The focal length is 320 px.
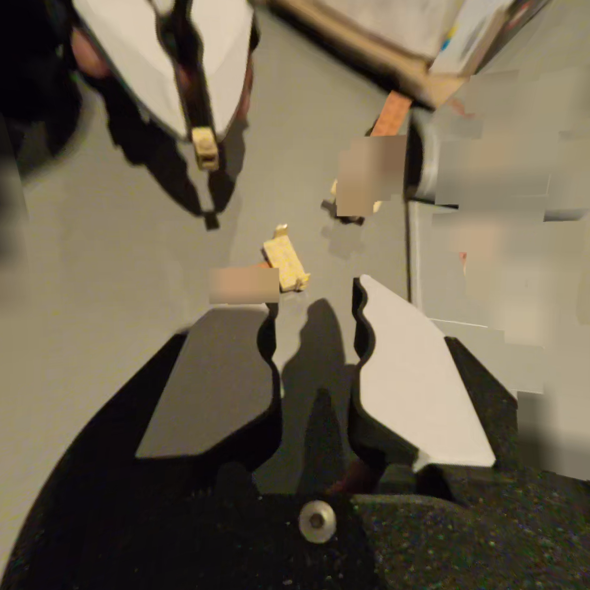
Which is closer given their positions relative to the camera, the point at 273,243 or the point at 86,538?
the point at 86,538

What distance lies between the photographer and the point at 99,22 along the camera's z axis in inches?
4.81

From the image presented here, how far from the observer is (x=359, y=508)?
0.163ft

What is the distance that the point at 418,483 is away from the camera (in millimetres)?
63

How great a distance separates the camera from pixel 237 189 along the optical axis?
22.4 centimetres

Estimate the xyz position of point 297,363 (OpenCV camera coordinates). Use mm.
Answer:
(2, 40, 184)

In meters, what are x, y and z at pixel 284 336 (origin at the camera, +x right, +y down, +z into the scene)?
(-0.005, 0.025, 0.189)

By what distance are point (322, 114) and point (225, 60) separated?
14.7 cm

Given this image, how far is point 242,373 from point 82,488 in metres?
0.036

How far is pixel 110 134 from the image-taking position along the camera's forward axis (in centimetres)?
22.8

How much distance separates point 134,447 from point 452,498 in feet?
0.202

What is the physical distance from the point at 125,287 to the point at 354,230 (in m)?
0.148

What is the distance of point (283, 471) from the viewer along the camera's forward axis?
162mm

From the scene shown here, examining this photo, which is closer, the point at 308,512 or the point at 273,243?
the point at 308,512

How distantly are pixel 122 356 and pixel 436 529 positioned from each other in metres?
0.171

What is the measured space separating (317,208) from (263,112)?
3.70 inches

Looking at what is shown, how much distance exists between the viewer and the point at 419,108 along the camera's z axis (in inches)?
10.82

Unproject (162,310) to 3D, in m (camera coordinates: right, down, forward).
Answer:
(-0.075, 0.009, 0.187)

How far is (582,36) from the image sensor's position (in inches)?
14.00

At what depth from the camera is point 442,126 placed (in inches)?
9.36
